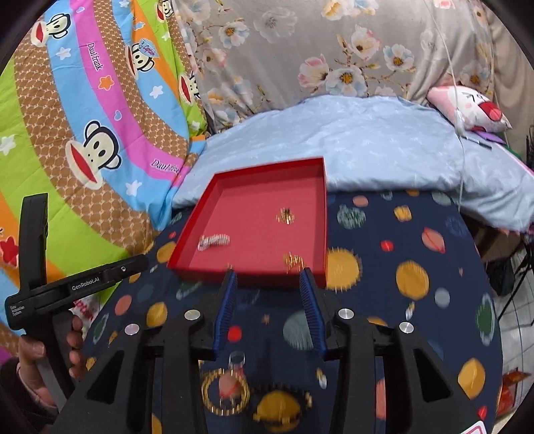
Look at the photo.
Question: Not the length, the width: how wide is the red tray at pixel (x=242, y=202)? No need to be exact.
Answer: About 24 centimetres

